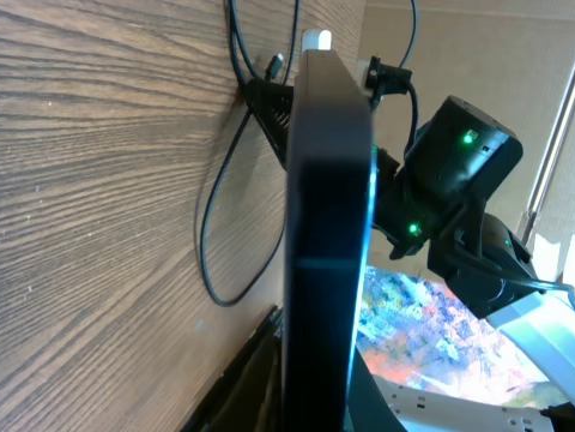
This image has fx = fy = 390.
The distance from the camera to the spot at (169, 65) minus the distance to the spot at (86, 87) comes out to 59 mm.
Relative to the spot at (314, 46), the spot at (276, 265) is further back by 104 mm.
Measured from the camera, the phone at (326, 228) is 52 mm away.
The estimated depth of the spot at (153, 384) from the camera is 330 mm.
